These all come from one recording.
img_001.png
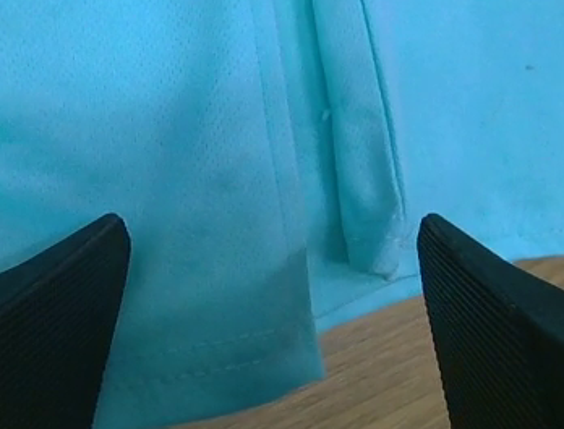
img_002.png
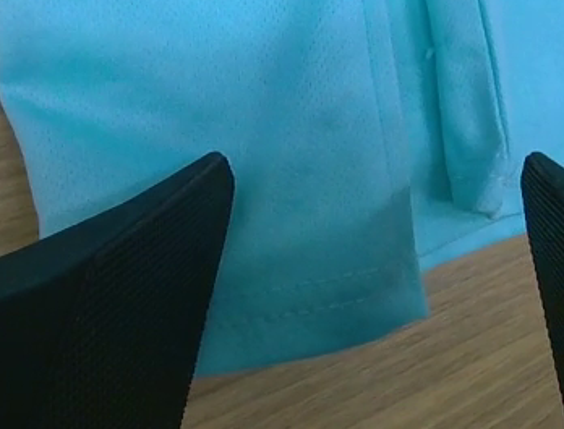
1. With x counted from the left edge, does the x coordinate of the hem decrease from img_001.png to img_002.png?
no
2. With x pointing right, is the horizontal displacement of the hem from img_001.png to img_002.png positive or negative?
positive
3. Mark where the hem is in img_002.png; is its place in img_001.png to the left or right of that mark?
left
